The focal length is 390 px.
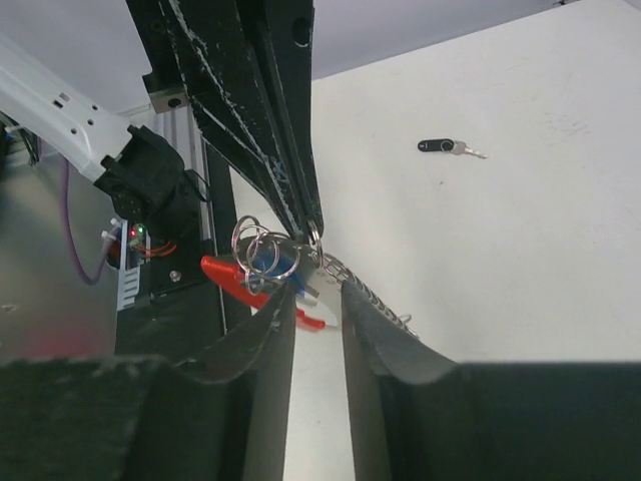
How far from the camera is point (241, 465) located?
0.067 metres

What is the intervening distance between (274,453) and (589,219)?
47.7 cm

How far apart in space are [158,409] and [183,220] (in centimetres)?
48.8

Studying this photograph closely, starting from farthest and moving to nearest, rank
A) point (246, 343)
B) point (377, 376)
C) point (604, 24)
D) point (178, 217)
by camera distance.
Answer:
point (604, 24) > point (178, 217) > point (246, 343) > point (377, 376)

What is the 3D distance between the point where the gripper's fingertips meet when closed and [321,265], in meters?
0.024

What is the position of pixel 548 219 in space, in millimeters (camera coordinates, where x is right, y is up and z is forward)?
(263, 30, 450)

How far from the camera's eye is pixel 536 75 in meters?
0.583

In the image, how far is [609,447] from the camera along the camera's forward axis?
0.096 ft

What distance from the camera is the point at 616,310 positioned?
0.383 m

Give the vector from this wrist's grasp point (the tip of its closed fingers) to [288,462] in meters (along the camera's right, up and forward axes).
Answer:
(-0.029, -0.182, 0.208)

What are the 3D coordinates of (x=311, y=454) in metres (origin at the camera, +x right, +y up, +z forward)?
(-0.009, -0.193, 0.358)

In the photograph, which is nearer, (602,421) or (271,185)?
(602,421)

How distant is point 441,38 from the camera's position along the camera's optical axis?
2.450ft

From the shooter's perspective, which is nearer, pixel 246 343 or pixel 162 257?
pixel 246 343

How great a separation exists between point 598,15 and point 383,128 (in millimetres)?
418

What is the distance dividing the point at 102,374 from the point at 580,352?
1.434ft

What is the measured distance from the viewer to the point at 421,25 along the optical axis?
718 millimetres

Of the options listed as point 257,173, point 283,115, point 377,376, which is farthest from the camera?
point 257,173

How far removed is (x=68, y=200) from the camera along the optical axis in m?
0.606

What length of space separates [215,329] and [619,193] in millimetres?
493

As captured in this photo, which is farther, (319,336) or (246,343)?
(319,336)

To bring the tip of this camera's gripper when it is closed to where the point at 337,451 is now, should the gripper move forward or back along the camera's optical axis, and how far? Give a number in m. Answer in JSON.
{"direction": "forward", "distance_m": 0.207}

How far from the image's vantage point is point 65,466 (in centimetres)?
2.9

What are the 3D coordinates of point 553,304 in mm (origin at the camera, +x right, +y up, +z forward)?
(238, -60, 397)

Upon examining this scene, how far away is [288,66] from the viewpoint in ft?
0.468

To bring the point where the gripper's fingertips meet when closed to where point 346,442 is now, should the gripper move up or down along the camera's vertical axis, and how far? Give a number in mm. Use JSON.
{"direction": "down", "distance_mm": 164}

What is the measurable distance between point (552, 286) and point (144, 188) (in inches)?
17.39
